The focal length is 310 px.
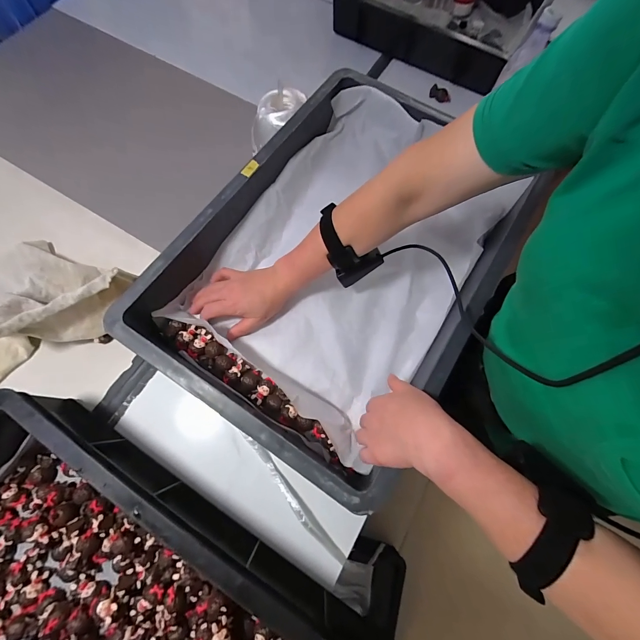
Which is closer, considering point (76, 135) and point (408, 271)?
point (408, 271)

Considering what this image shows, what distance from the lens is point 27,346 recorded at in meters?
0.495

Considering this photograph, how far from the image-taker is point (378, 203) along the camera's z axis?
1.133 feet

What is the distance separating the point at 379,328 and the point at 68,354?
1.668ft

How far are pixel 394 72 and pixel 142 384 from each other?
2.868ft

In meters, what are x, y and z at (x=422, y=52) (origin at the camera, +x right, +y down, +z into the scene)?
(0.237, -0.616, 0.714)

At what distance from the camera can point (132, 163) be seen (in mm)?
1166

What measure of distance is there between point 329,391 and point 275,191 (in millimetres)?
347

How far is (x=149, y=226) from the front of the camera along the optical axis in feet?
4.492

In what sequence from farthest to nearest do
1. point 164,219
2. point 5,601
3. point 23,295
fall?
point 164,219, point 23,295, point 5,601

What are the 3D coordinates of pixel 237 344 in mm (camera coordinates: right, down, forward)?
(-129, 38, 487)

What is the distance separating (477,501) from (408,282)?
33.5 cm

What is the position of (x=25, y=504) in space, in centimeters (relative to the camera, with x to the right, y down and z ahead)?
(-38.8, 24.4, 40.9)

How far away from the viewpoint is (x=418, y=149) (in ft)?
1.028

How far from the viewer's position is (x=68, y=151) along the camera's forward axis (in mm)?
1033

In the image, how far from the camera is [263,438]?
1.166 feet

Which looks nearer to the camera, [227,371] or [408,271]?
[227,371]

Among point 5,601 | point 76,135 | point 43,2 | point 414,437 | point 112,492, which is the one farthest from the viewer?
point 76,135

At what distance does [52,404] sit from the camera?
0.446m

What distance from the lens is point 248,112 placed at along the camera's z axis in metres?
1.146

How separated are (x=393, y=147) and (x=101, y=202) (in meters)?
1.150

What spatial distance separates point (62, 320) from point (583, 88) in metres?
0.625

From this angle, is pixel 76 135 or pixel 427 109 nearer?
pixel 427 109
